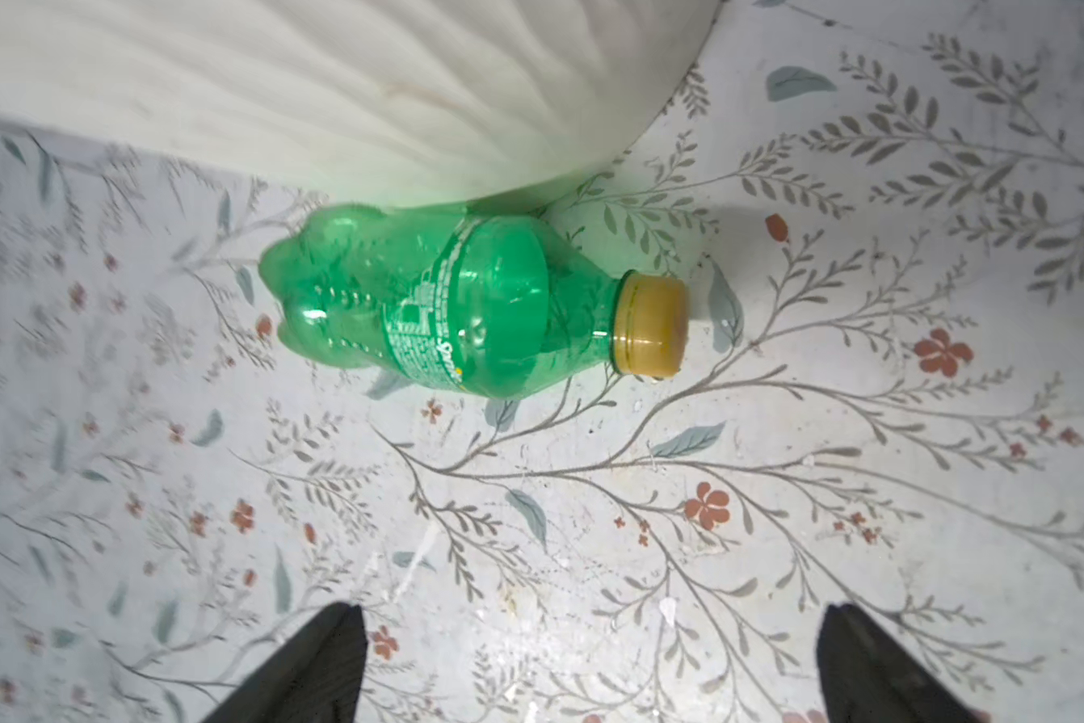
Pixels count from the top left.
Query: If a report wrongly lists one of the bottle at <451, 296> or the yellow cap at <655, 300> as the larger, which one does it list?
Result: The yellow cap.
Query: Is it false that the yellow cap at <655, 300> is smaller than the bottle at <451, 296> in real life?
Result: No.
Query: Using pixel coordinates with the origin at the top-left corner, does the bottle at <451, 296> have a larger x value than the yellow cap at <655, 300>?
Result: No.
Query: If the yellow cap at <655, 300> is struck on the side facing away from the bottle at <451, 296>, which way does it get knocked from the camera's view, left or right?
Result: Left.
